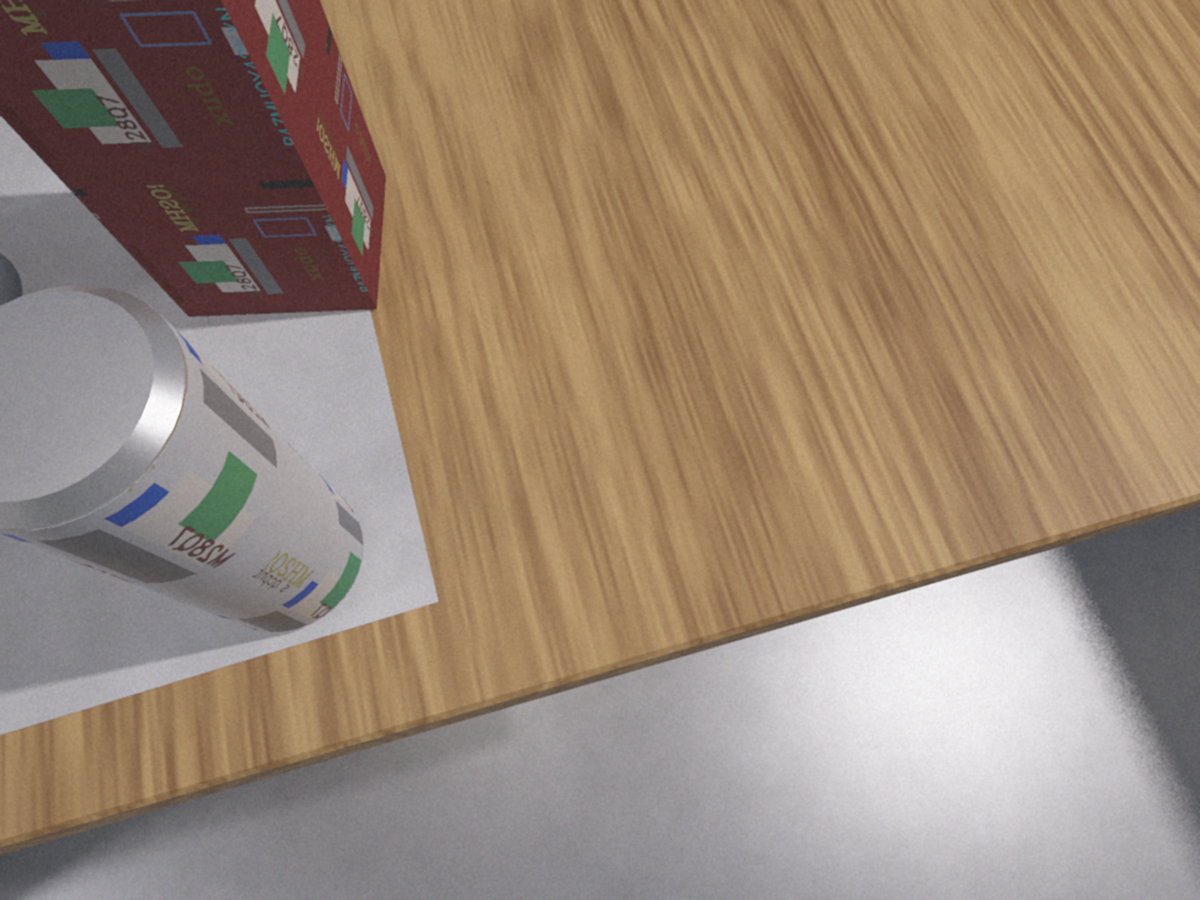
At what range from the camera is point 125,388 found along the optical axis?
0.154 m

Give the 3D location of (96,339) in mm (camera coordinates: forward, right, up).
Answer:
(158, -100, 22)

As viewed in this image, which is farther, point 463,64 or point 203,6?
point 463,64

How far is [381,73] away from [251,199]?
0.143 meters

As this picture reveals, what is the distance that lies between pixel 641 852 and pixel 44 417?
0.912 m

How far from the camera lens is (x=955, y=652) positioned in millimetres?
998

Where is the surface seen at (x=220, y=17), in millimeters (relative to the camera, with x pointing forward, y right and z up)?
(191, -91, 104)

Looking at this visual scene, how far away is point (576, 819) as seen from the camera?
93.1 cm

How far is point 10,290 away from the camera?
0.311m

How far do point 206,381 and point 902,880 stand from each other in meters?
0.989

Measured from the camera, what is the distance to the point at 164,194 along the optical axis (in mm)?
247

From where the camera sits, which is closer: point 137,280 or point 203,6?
point 203,6

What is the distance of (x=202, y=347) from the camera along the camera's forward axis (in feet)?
1.014

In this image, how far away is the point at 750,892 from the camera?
903mm

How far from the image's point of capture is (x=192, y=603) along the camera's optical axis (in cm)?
21.7

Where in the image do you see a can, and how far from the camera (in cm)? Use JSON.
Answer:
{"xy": [160, 466], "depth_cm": 15.5}

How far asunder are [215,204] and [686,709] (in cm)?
85.4

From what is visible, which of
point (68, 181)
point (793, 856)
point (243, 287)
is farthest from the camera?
point (793, 856)
